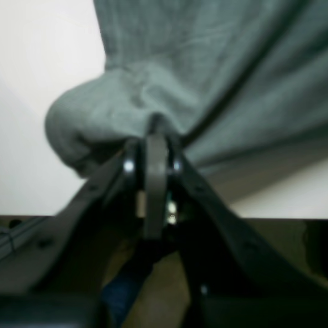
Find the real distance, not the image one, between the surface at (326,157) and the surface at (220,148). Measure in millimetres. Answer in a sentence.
It's about 72 millimetres.

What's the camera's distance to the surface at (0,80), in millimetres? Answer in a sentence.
That's 234 millimetres.

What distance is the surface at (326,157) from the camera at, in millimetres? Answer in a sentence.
I'd say 171 millimetres.

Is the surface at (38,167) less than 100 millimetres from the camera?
no

